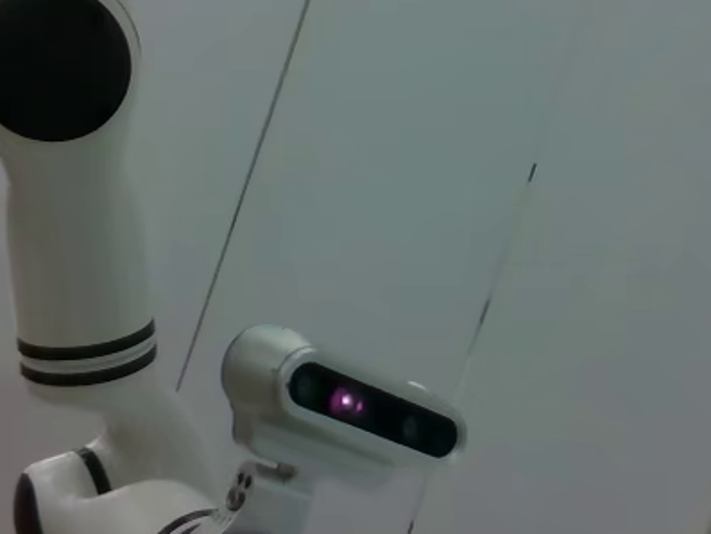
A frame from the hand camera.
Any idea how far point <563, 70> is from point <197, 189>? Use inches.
~20.9 inches
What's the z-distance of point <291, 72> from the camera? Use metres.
Point <291, 72> sits about 1.498 metres away.
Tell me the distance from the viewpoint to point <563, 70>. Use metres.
Around 1.418 metres.
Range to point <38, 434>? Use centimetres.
It's 160.8 centimetres away.
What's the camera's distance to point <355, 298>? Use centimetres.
I'd say 150.0 centimetres.
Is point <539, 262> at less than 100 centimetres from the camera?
no
